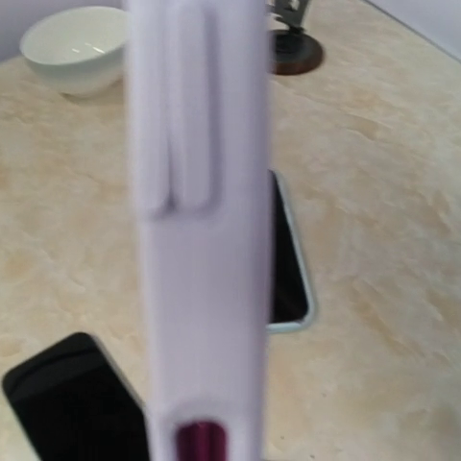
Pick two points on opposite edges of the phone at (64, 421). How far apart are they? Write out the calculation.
True size ≈ 7.0 cm
Edges: (30, 440), (129, 387)
Apparent size = √((129 - 30)² + (440 - 387)²) = 112 px
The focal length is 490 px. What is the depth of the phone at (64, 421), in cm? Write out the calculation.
Depth = focal length · true size / apparent size = 490 · 7.0 / 112 = 30.6 cm
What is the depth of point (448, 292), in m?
0.343
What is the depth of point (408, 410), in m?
0.290
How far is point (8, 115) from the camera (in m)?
0.498
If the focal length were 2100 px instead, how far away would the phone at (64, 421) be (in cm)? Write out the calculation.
Depth = focal length · true size / apparent size = 2100 · 7.0 / 112 = 131.2 cm
